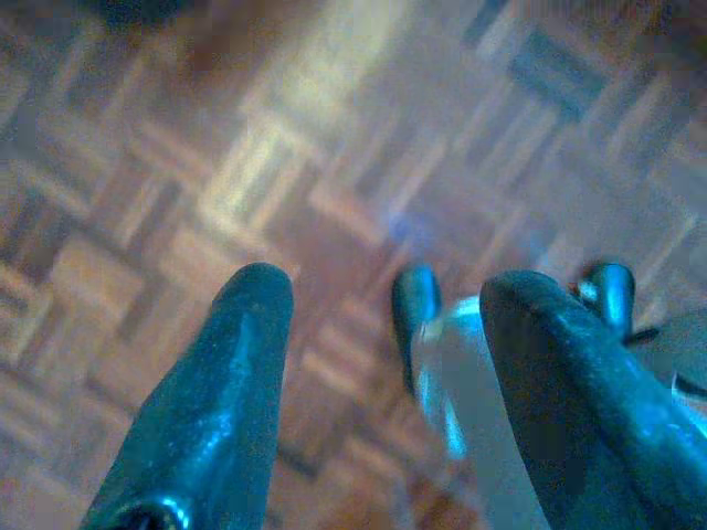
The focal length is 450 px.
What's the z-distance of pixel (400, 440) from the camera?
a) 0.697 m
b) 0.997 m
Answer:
a)
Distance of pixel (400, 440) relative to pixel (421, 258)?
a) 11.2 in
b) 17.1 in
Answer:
a)
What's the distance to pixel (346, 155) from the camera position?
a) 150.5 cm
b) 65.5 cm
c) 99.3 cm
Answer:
b)
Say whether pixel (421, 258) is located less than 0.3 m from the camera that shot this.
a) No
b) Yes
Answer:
a)
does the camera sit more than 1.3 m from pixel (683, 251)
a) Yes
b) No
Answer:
b)
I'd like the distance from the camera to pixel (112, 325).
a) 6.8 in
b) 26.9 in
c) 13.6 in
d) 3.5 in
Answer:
b)
